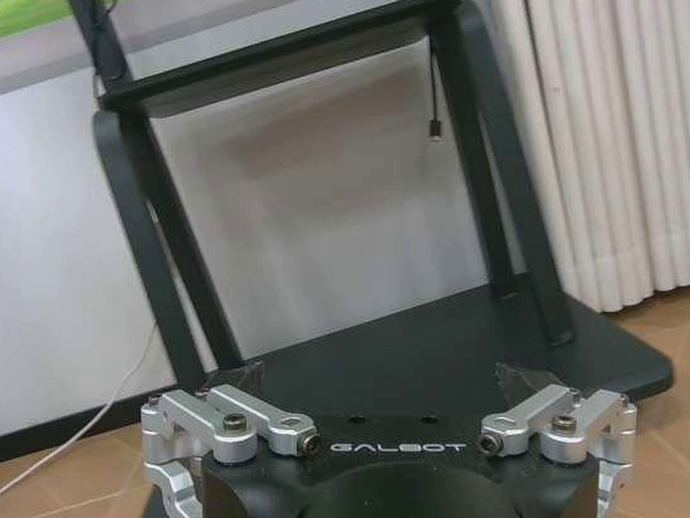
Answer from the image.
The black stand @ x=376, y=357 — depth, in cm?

Somewhere near 83.6 cm.

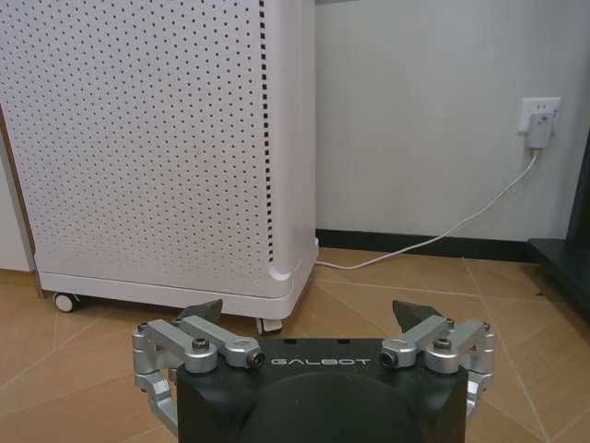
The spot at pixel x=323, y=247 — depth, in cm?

Somewhere near 111.2 cm.

